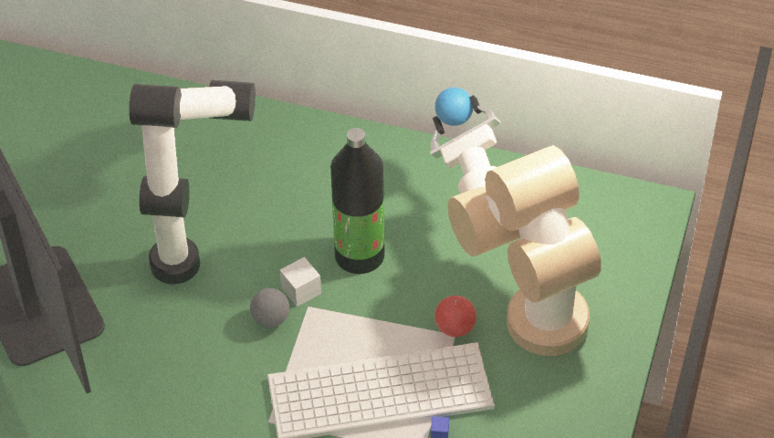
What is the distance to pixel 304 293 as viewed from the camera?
3051mm

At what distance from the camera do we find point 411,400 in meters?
2.918

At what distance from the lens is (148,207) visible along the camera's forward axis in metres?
2.958

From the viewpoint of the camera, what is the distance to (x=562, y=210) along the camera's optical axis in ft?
9.415

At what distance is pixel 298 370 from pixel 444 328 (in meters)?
0.256

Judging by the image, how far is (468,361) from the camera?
9.734 ft

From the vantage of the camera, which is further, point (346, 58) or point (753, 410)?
point (753, 410)

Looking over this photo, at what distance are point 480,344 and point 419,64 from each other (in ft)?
1.812

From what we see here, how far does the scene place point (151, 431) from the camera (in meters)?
2.903

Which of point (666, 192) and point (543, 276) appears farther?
point (666, 192)

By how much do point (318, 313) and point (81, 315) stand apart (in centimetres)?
40.4

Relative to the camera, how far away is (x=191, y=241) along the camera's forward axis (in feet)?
10.224

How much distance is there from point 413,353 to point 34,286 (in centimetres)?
64.8

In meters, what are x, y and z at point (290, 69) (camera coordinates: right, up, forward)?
(-0.181, 0.281, 3.353)

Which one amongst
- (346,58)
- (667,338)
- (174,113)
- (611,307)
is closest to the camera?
(174,113)

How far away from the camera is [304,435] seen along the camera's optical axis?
2883 millimetres

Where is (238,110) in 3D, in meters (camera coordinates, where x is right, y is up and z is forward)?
(-0.251, 0.183, 3.010)
